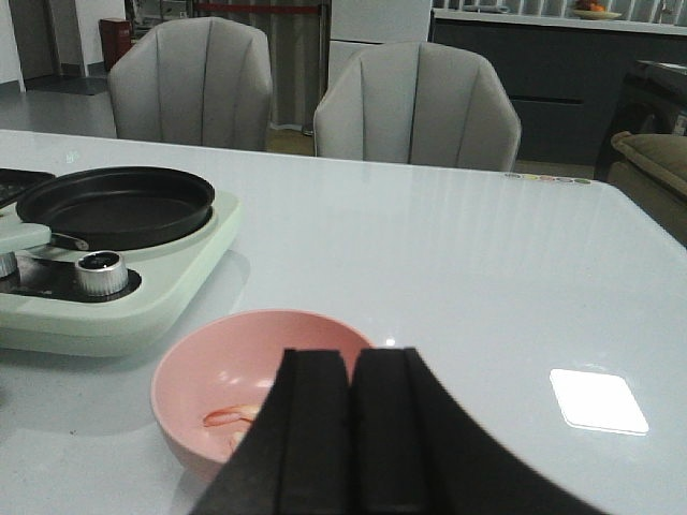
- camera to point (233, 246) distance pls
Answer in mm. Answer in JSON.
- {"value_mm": 586}
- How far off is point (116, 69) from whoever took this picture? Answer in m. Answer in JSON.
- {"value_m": 1.534}
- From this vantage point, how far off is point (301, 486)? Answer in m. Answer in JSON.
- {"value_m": 0.072}
